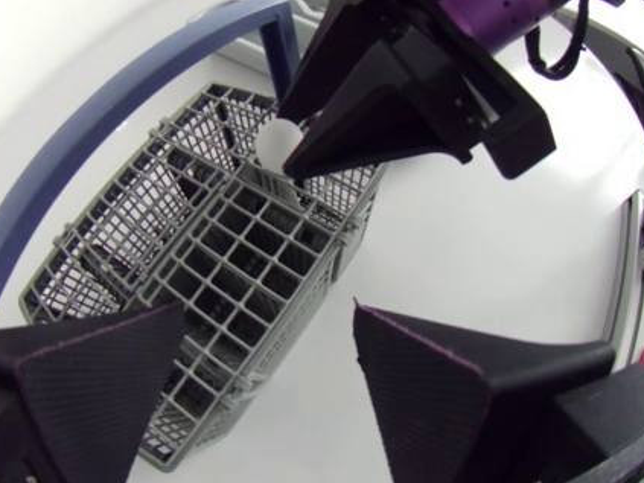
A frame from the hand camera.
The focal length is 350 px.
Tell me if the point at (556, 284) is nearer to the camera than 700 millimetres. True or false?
true
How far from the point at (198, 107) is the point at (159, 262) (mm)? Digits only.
120
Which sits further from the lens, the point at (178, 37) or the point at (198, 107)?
point at (198, 107)
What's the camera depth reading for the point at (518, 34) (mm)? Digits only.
105
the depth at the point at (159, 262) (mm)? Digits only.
170
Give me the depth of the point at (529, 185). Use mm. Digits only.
342
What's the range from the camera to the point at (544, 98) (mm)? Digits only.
407
